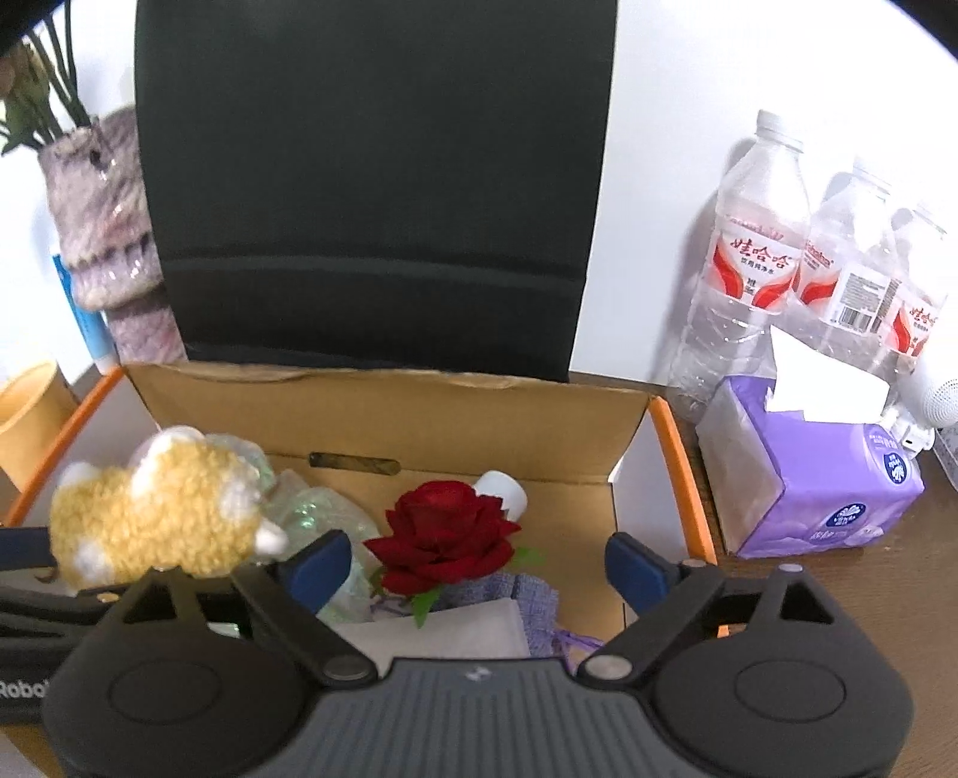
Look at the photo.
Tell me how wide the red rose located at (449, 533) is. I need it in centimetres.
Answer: ~5.1 cm
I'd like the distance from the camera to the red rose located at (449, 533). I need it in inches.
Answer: ~6.3 in
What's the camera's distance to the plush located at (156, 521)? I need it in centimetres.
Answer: ~12.2 cm
